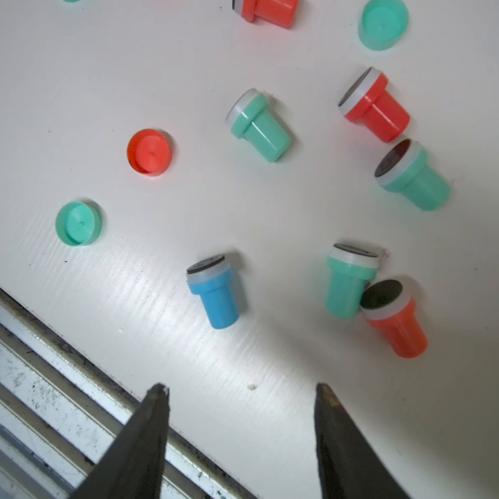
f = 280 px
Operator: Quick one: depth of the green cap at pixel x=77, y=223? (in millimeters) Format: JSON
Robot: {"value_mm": 187}
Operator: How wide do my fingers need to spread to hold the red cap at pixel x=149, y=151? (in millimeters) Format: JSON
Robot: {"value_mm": 28}
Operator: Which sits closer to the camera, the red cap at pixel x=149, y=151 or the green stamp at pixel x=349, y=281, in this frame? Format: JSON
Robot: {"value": "green stamp"}
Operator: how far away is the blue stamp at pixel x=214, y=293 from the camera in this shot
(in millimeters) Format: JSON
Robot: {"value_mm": 158}
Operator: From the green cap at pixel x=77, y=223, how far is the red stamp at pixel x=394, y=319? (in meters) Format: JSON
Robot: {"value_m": 0.200}
